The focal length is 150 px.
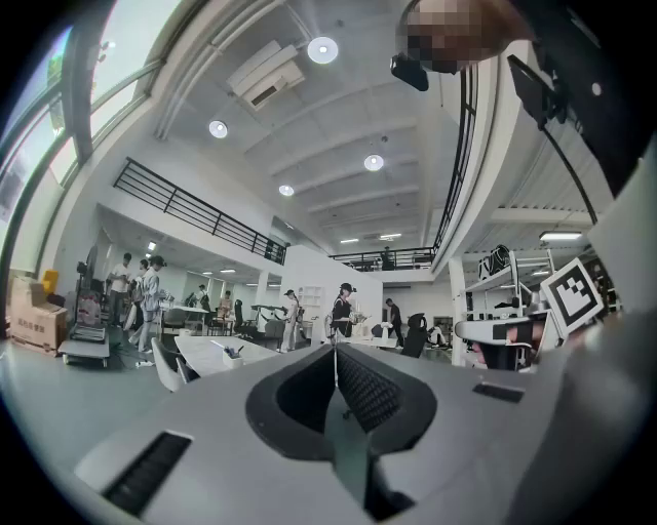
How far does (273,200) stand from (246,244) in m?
2.202

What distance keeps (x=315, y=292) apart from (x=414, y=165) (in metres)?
5.479

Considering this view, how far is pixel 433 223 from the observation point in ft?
20.759

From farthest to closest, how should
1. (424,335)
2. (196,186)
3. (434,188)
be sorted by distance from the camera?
1. (434,188)
2. (196,186)
3. (424,335)

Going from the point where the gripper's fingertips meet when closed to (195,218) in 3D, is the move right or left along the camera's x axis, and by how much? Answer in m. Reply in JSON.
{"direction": "left", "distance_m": 3.599}

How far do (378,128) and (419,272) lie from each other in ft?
15.363

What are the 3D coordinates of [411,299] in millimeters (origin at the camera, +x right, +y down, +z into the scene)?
(3134, 1403, 5513)

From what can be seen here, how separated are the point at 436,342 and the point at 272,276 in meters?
6.276

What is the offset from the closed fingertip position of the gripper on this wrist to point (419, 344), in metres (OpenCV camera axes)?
(0.768, 0.647, 1.039)

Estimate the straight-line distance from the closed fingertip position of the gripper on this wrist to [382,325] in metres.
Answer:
1.950

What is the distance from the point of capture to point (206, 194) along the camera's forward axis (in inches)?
137.68

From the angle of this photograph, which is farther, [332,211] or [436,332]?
[332,211]

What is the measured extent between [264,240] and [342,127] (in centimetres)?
453.3

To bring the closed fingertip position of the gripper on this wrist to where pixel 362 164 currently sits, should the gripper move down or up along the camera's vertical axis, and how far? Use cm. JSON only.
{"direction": "up", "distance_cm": 348.4}

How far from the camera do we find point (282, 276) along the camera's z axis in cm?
565.9

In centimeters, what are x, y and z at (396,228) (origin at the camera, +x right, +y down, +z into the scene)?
(351.4, -189.3, 768.2)

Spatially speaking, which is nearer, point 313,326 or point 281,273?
point 313,326

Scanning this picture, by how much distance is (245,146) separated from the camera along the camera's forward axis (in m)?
3.942

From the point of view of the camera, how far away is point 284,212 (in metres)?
6.266

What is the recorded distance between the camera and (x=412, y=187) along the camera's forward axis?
17.224ft

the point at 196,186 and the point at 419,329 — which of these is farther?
the point at 196,186

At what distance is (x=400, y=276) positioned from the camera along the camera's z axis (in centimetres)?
501.2

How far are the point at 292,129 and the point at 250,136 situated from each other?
4.334 feet

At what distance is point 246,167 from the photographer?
4557 mm

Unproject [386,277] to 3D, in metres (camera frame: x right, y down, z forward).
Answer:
(1.955, 0.472, 5.177)

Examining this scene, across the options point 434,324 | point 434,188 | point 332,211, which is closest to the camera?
point 434,188

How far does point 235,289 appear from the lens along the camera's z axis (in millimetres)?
6498
